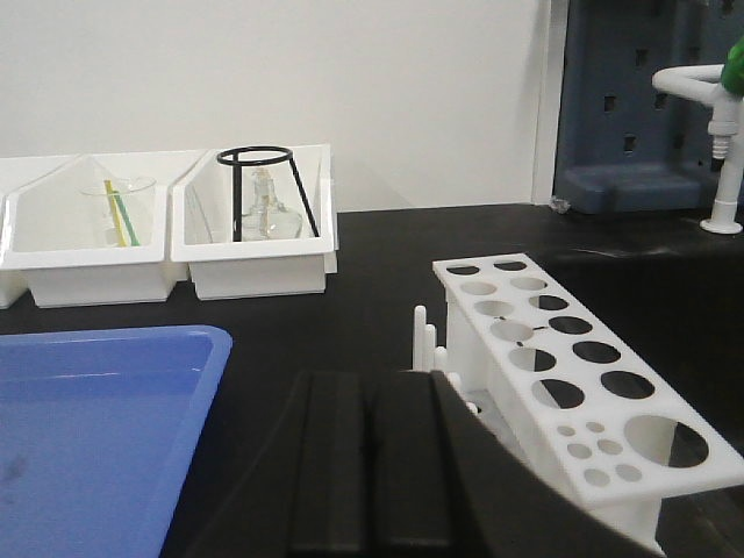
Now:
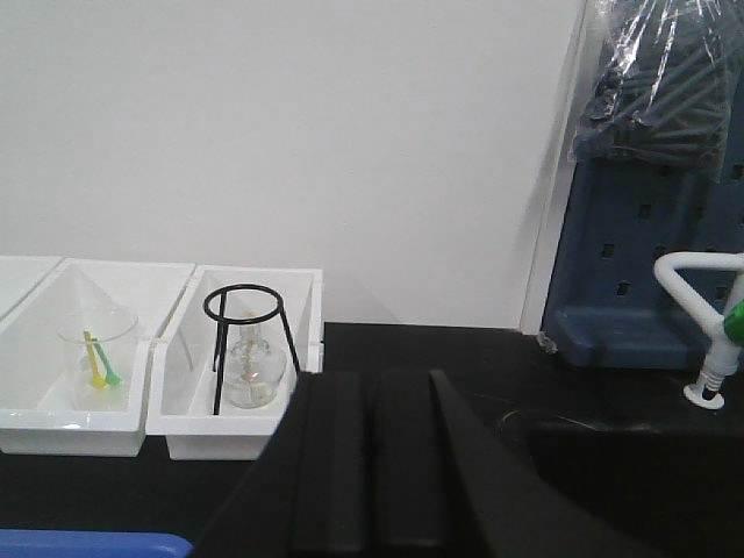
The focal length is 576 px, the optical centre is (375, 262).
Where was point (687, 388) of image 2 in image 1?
[703, 222]
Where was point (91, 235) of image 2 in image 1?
[105, 140]
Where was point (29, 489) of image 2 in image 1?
[64, 327]
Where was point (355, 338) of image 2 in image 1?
[369, 220]
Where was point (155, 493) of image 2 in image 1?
[185, 320]
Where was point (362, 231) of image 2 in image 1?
[365, 112]
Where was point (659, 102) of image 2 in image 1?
out of view
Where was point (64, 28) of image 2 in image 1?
out of view
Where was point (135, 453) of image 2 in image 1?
[164, 297]
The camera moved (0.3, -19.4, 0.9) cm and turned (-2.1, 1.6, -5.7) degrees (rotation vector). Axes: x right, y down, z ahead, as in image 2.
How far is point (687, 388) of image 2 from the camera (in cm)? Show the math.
In image 1: (703, 222)
Lens distortion: small
With the camera's turn undone = (703, 222) rotated by (2.1, -1.6, 5.7) degrees = (686, 233)
Parallax in y = 233 - 388 = -155 px
Pixels from centre = 233 - 262 = -29 px
Depth = (focal length * move down - pixels from centre * move ahead) / parallax = (576 * (-19.4) - (-29) * 0.9) / (-155) = (-11174.4 - (-26.1)) / (-155) = -11148.3 / (-155) = 71.9 cm
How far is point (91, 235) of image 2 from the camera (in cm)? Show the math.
In image 1: (105, 140)
Lens distortion: small
With the camera's turn undone = (105, 140) rotated by (2.1, -1.6, 5.7) degrees = (97, 88)
Parallax in y = 88 - 235 = -147 px
Pixels from centre = 88 - 262 = -174 px
Depth = (focal length * move down - pixels from centre * move ahead) / parallax = (576 * (-19.4) - (-174) * 0.9) / (-147) = (-11174.4 - (-156.6)) / (-147) = -11017.8 / (-147) = 75.0 cm
